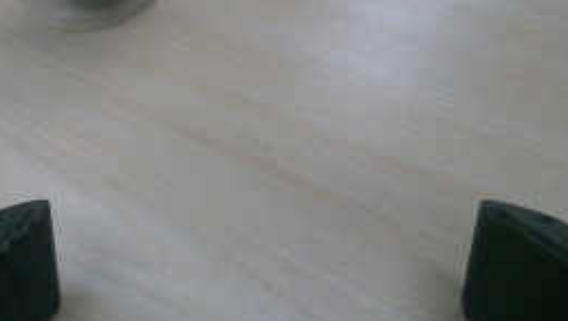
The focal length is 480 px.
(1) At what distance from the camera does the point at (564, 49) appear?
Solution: Roughly 16.3cm from the viewpoint.
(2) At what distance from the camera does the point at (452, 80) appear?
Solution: Roughly 15.0cm from the viewpoint.
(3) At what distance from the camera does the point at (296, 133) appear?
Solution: Roughly 13.2cm from the viewpoint.
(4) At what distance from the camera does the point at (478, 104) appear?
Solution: Roughly 14.6cm from the viewpoint.
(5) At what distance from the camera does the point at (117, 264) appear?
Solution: Roughly 10.5cm from the viewpoint.
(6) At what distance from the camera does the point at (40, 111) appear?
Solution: Roughly 12.7cm from the viewpoint.
